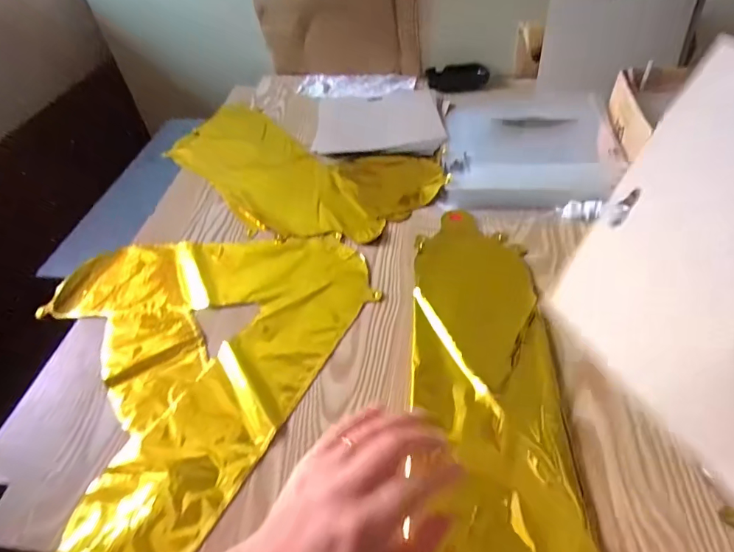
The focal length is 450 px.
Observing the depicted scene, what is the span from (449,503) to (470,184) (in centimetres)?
40.8

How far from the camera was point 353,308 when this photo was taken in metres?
0.476

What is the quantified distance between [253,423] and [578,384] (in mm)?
291

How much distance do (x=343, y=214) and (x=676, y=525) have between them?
1.479ft

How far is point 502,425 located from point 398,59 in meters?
0.724

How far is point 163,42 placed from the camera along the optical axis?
1.193 meters

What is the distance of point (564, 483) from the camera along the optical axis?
340 millimetres

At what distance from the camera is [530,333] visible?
0.432 metres

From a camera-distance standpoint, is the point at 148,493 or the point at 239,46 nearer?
the point at 148,493

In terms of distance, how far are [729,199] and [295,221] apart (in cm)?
45.0

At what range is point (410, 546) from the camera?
24.9cm

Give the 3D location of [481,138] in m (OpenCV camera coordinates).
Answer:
(0.186, -0.223, 0.725)

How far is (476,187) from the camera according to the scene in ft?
1.972

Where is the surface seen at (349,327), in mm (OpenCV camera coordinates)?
(-18, 53, 463)

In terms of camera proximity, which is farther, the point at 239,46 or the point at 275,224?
the point at 239,46

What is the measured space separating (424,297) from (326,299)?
0.106m

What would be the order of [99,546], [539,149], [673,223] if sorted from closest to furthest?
[673,223] < [99,546] < [539,149]

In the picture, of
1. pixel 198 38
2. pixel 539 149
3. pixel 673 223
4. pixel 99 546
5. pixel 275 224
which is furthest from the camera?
pixel 198 38

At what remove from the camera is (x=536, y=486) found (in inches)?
13.27

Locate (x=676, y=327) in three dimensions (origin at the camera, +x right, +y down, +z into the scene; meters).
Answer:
(0.187, 0.031, 0.270)

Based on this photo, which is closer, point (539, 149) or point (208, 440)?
point (208, 440)

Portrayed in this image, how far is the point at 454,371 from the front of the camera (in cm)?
40.9

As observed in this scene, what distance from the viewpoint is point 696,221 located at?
0.257m
